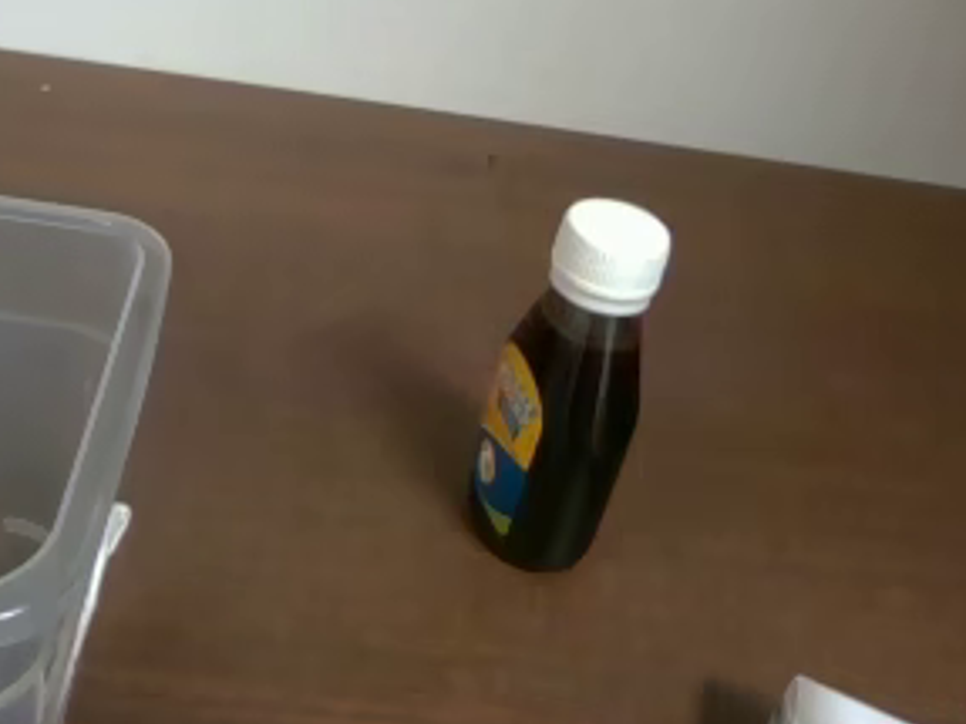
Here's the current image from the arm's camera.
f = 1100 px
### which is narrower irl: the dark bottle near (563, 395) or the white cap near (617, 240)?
white cap

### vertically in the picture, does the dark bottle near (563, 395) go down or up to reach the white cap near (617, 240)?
up

